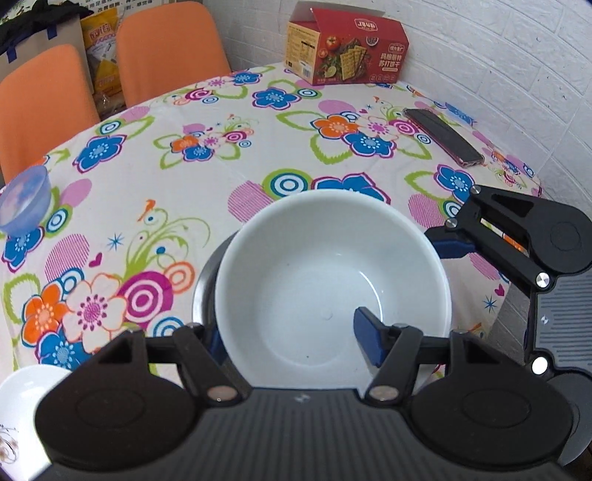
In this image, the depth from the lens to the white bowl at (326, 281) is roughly 15.2 centimetres.
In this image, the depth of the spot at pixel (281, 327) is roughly 13.9 centimetres.
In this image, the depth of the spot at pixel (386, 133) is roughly 37.8 centimetres.
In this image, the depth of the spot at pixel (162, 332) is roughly 18.2 centimetres.
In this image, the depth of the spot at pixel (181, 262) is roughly 21.9 centimetres.
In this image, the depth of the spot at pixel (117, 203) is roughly 24.6 centimetres.
